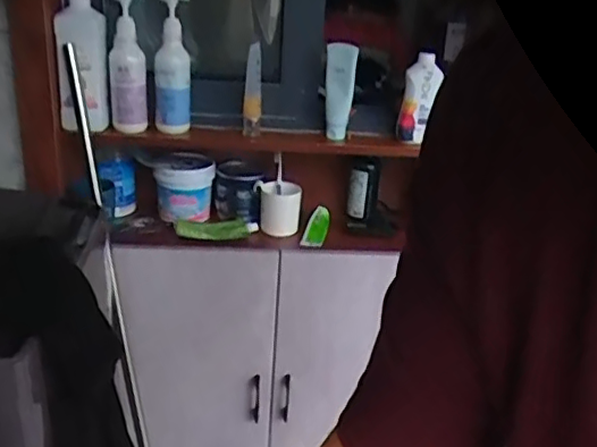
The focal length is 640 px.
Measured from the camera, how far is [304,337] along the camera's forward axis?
4.415ft

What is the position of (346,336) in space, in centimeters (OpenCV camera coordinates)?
(10.3, 24.2, 137.0)

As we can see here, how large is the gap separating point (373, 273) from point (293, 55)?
47.3 cm

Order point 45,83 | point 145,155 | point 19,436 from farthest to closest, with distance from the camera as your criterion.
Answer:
point 145,155
point 45,83
point 19,436

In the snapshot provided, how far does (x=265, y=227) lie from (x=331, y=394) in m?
0.400

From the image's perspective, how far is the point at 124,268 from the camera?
1184 millimetres

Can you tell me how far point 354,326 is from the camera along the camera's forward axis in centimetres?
136.8

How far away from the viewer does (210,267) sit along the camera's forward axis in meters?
1.248

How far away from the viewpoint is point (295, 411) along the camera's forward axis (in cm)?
139.6

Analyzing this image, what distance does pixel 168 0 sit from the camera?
3.787 feet

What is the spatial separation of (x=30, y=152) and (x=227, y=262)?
1.407 feet

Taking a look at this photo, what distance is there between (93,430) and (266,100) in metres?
0.681

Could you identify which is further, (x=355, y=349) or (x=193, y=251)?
(x=355, y=349)

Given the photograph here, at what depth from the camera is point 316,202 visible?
1.398 m

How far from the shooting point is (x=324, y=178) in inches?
54.60

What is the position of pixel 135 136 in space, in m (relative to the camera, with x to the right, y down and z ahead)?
(-0.302, -0.161, 1.188)

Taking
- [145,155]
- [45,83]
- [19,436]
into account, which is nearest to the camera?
[19,436]

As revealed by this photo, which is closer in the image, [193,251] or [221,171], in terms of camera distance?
[193,251]

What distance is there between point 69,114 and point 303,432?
0.828 meters

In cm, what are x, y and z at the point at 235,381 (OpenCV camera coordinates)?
(-13.3, 33.5, 135.4)

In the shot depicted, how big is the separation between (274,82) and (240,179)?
0.734 feet

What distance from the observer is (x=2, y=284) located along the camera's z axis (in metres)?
1.039

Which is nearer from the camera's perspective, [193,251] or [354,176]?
[193,251]
